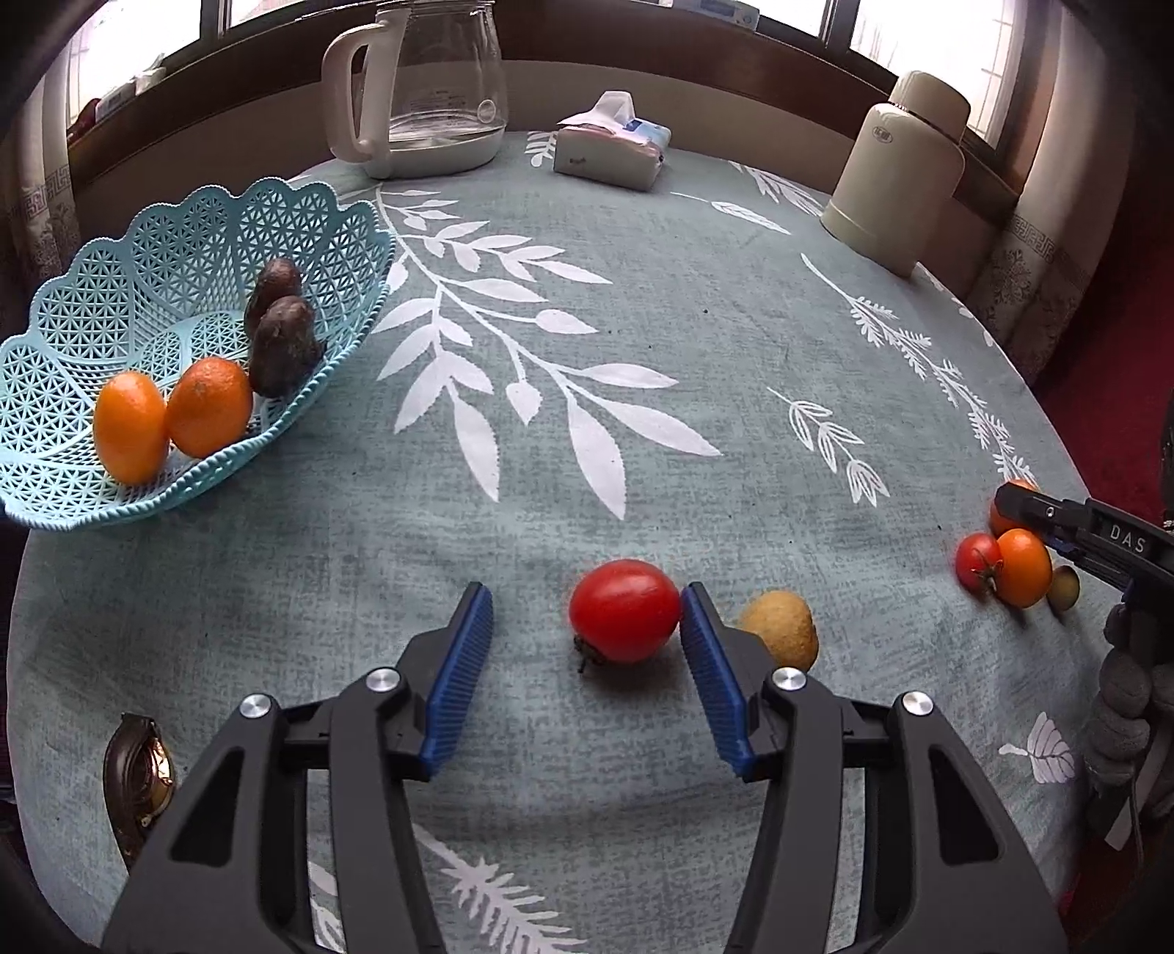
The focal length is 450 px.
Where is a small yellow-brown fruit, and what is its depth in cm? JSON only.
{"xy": [776, 617], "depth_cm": 11.3}
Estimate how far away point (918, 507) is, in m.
0.176
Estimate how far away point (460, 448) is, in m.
0.158
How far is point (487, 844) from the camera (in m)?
0.087
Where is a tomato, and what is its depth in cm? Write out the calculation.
Pixel: (625, 607)
Endpoints: (569, 611), (679, 611)
Apparent size = 679 - 569 = 110 px
Actual size: about 2.8 cm
Depth = focal length * actual size / apparent size = 450 * 2.8 / 110 = 11.5 cm
